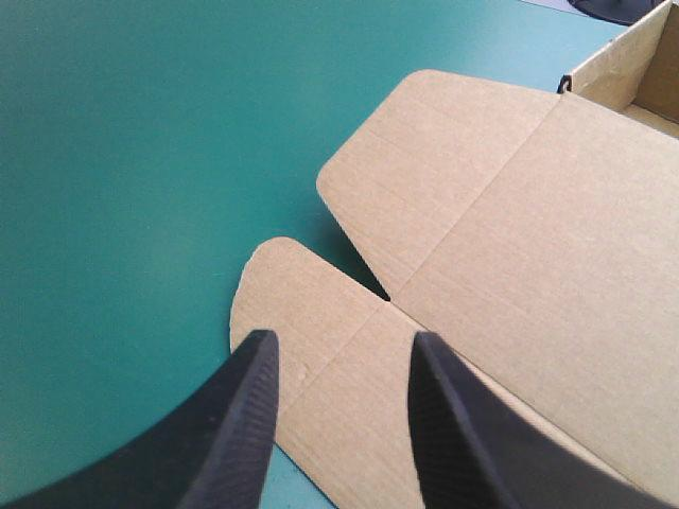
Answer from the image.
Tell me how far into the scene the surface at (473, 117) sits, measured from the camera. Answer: Approx. 36 cm
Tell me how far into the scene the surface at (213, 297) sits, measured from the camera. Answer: Approx. 35 cm
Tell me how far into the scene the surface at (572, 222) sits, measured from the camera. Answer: Approx. 31 cm
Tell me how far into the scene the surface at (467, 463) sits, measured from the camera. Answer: Approx. 8 cm
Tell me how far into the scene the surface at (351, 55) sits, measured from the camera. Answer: Approx. 55 cm
